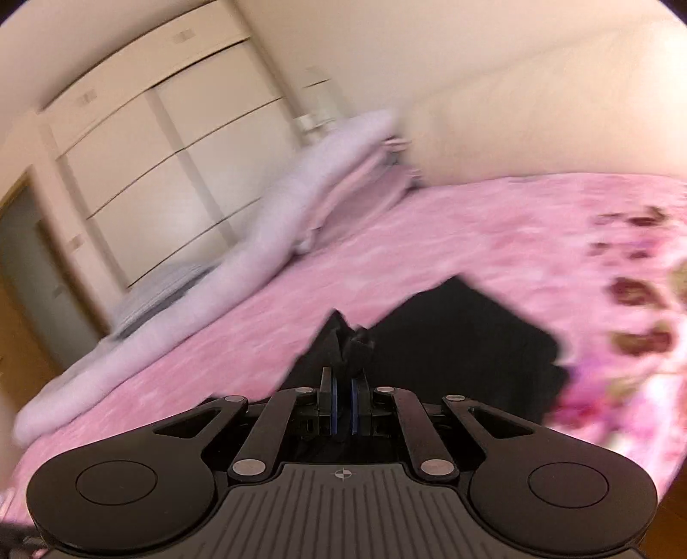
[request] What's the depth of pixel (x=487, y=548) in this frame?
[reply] About 3.4 cm from the camera.
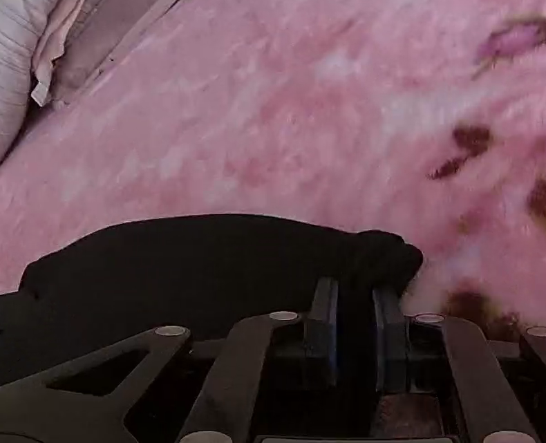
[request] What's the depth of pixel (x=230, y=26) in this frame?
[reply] About 50.2 cm from the camera.
